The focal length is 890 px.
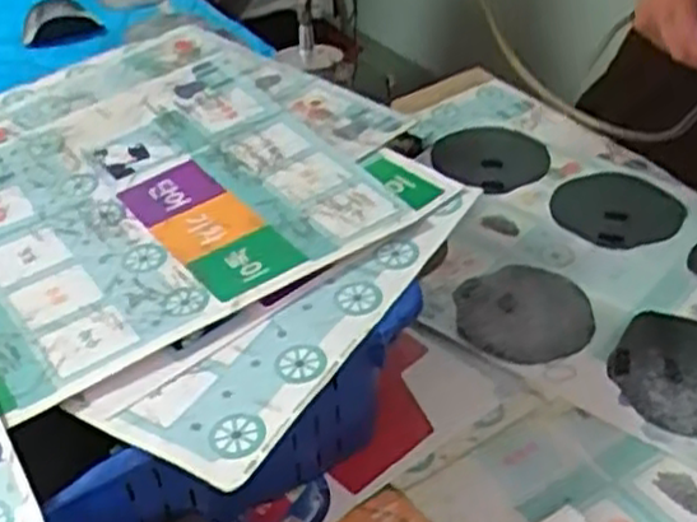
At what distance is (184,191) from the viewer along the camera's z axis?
881mm

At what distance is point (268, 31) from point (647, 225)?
1377 millimetres

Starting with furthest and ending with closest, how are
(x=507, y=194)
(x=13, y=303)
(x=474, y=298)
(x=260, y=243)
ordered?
1. (x=507, y=194)
2. (x=474, y=298)
3. (x=260, y=243)
4. (x=13, y=303)

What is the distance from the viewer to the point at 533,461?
2.617 feet

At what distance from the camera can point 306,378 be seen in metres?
0.663

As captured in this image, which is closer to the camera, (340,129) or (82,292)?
(82,292)

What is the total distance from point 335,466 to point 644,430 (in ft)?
0.943

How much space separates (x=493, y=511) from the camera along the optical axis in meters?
0.762

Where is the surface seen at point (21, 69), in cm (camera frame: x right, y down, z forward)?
(-60.4, -35.4, 162.7)

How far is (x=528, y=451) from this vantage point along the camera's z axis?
81.2 centimetres

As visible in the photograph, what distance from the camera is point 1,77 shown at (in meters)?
1.634

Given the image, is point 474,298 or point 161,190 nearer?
point 161,190

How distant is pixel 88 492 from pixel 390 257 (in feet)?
1.044

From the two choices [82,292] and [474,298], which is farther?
[474,298]

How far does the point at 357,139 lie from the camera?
940 mm

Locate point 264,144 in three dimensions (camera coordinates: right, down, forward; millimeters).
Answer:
(-87, -121, 919)

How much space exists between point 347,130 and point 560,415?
0.376 m

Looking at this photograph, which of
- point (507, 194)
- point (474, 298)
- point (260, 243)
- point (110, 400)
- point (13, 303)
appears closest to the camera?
point (110, 400)

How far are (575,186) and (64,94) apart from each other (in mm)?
655

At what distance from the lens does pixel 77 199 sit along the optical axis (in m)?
0.881

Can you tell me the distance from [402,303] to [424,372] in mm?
183

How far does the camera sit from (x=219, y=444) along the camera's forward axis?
624 mm

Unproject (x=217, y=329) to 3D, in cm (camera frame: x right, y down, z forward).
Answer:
(-10.5, 5.4, 70.4)
